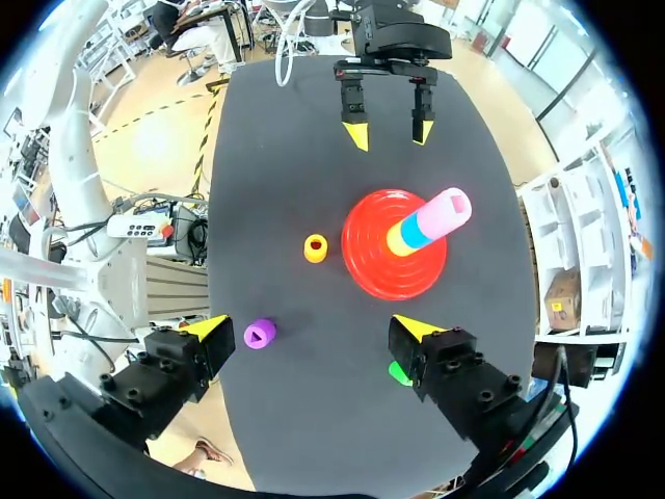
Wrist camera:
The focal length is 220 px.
### Along the viewing direction, how far away is the spot at pixel 427,369 in cm? Return JSON.
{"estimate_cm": 6.5}

### The spot at pixel 401,423 — depth in cm? Return JSON.
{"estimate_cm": 25.8}

### Say the depth of the spot at pixel 425,86. Answer in cm. Return JSON.
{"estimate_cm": 20.3}

### how far the spot at pixel 401,423 from the spot at pixel 425,86
Answer in cm. Return JSON.
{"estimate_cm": 50.9}

